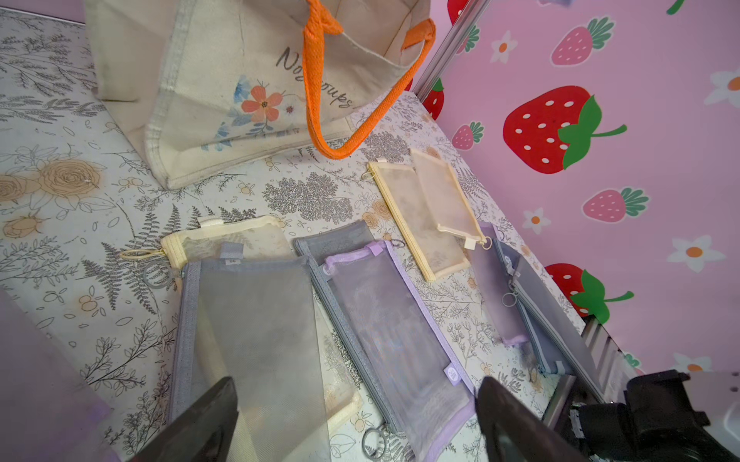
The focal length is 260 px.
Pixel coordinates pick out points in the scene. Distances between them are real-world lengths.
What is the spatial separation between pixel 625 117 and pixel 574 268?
299 millimetres

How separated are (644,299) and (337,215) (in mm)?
641

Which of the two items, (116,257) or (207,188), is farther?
(207,188)

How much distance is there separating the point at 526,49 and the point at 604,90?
185mm

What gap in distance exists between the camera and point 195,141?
276mm

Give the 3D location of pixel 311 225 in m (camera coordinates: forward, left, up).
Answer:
(0.352, 0.068, 0.018)

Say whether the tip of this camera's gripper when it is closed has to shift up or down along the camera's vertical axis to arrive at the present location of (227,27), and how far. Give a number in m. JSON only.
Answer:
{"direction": "up", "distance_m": 0.201}

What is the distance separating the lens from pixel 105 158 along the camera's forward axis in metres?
0.270

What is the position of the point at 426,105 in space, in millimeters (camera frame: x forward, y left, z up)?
(799, -200, 388)

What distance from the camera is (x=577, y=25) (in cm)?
52.1

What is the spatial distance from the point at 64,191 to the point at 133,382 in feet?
0.593

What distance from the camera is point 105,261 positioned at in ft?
0.751

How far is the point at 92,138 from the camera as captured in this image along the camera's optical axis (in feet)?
0.900

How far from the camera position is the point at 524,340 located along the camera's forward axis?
40.3cm

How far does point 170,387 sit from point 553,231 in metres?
0.744

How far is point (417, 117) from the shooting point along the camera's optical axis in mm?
679

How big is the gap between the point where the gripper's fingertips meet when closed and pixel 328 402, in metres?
0.190

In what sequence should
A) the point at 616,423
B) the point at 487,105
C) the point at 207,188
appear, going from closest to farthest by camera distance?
the point at 207,188
the point at 616,423
the point at 487,105

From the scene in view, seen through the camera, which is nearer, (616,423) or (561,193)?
(616,423)

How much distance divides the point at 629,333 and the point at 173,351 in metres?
0.806

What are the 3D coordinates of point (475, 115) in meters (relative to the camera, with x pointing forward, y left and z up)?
(0.694, -0.306, 0.313)

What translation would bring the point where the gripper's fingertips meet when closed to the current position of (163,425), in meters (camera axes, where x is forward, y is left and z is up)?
(0.100, 0.149, -0.081)

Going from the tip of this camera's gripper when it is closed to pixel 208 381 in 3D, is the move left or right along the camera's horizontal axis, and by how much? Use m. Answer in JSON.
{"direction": "left", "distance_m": 0.129}

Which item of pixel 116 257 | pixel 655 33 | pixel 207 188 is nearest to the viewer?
pixel 116 257

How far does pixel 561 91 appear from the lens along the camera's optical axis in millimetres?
557

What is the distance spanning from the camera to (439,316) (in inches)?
14.83
